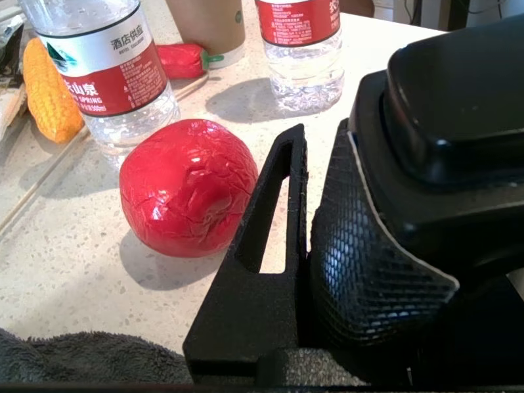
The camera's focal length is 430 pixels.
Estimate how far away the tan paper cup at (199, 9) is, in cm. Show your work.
True span ≈ 6.6 cm
Endpoints: (170, 12), (241, 6)
Span in pixels = √((241 - 170)² + (12 - 6)²) = 71 px
Distance from the camera = focal length × true span / span in pixels = 430 × 6.6 / 71 = 40.0 cm
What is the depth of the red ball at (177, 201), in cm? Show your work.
True span ≈ 7.9 cm
Endpoints: (157, 250), (211, 121)
Span in pixels = √((211 - 157)² + (250 - 121)²) = 140 px
Distance from the camera = focal length × true span / span in pixels = 430 × 7.9 / 140 = 24.3 cm
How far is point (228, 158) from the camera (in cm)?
23.6
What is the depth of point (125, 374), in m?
0.181
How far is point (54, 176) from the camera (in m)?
0.334
